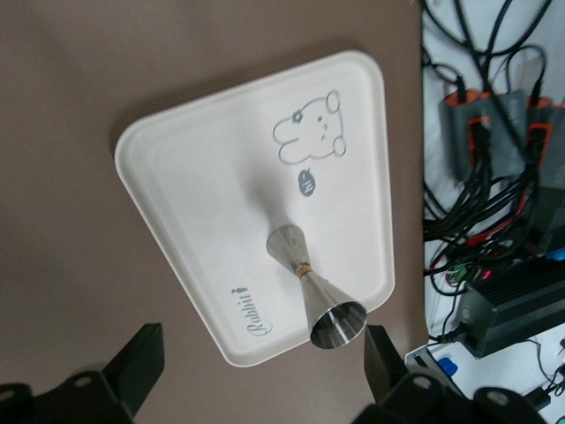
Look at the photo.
In the wrist camera view, aligning the jaws with the tray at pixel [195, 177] takes a move of 6.3cm to the left and 8.3cm up.
Counting only the direction the gripper points, the jigger is ahead of the jaw tips by 9.8cm.
Along where the gripper points, the separation between its tips and the tray is 12.2cm.
The side offset from the fingertips to the jigger works out to 3.2cm to the right.
